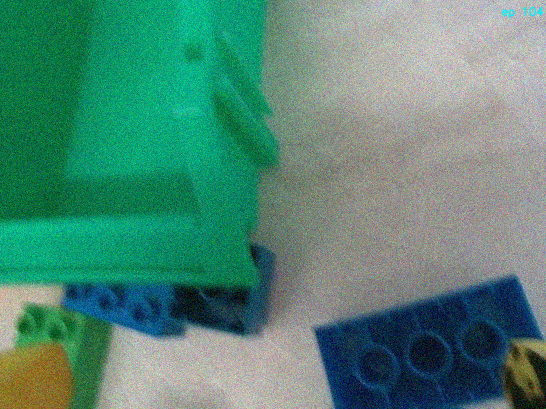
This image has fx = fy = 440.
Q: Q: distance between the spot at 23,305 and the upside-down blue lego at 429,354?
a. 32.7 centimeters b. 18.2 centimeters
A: b
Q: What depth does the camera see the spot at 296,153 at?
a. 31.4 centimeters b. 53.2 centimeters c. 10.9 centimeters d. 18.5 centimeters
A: d
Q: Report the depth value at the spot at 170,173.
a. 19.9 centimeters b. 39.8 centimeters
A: a
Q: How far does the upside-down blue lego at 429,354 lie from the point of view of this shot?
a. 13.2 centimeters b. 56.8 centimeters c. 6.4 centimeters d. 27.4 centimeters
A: a
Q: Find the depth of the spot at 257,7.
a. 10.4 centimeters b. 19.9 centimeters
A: b
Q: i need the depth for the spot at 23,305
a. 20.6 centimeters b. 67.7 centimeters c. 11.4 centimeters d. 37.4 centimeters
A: a
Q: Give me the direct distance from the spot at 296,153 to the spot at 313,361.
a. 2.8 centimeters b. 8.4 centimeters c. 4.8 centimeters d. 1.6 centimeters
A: b
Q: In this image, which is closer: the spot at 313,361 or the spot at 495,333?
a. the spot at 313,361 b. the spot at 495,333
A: b
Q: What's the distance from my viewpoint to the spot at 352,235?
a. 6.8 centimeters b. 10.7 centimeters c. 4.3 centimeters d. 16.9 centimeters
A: d
